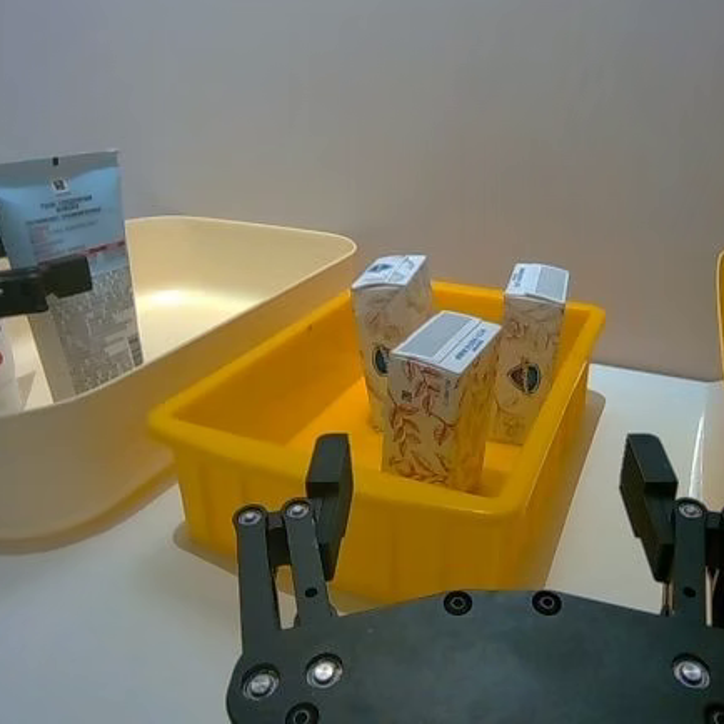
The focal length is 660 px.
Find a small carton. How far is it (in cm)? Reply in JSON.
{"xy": [536, 294], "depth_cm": 36.9}
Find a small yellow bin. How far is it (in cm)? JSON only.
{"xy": [429, 519], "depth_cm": 24.7}
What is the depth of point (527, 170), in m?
0.50
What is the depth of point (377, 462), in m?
0.39
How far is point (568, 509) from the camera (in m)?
0.36
